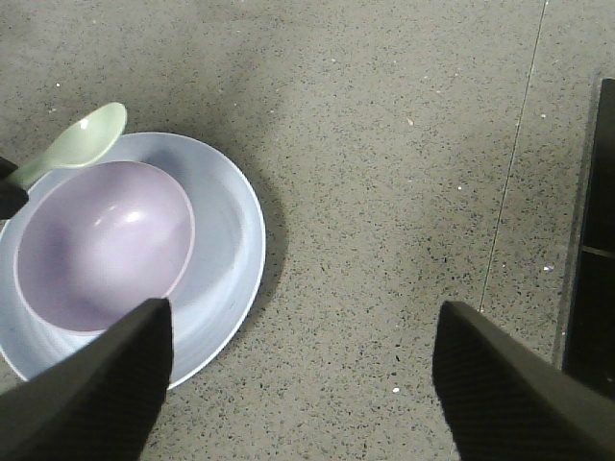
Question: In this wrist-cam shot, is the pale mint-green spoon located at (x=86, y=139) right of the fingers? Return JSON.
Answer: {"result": false}

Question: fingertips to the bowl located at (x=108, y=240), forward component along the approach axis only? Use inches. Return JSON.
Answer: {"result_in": 10.5}

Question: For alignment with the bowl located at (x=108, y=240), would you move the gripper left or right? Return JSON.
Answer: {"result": "left"}

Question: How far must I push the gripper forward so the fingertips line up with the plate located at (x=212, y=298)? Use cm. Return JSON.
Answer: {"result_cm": 22.4}

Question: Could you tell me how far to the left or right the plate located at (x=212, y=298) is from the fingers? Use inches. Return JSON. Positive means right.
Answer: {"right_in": -2.8}

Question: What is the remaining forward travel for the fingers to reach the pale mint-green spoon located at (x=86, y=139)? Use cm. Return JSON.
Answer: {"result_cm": 19.5}

